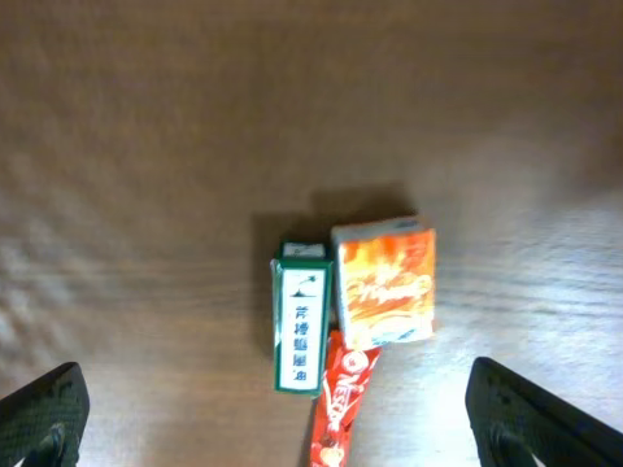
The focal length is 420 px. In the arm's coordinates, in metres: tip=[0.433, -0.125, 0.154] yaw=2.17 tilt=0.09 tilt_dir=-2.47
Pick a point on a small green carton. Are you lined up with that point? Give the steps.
Small green carton: at (303, 265)
Where the gripper would land: (281, 194)
Offset right in the picture: about 0.012 m
Offset up in the picture: about -0.035 m
Picture right, in the arm's axes = (cos(yaw), sin(yaw)) = (cos(2.17), sin(2.17)) = (-0.564, 0.826)
Picture up, in the arm's axes = (-sin(yaw), cos(yaw)) = (-0.826, -0.564)
Move = offset right * picture right + offset up * picture up = 0.012 * (-0.564, 0.826) + (-0.035) * (-0.826, -0.564) = (0.022, 0.030) m
Target = tip + move = (0.433, -0.125) + (0.022, 0.030) = (0.455, -0.095) m
Distance to move = sqrt(0.022^2 + 0.030^2) = 0.037 m
Lined up (within 0.02 m)? 0.037 >= 0.02, so no
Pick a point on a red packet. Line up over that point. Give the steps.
Red packet: at (349, 363)
Where the gripper would land: (281, 194)
Offset right in the picture: about 0.046 m
Offset up in the picture: about -0.116 m
Picture right, in the arm's axes = (cos(yaw), sin(yaw)) = (cos(2.17), sin(2.17)) = (-0.564, 0.826)
Picture up, in the arm's axes = (-sin(yaw), cos(yaw)) = (-0.826, -0.564)
Move = offset right * picture right + offset up * picture up = 0.046 * (-0.564, 0.826) + (-0.116) * (-0.826, -0.564) = (0.070, 0.103) m
Target = tip + move = (0.433, -0.125) + (0.070, 0.103) = (0.503, -0.022) m
Distance to move = sqrt(0.070^2 + 0.103^2) = 0.125 m
Lined up already (within 0.02 m)? 0.125 >= 0.02, so no
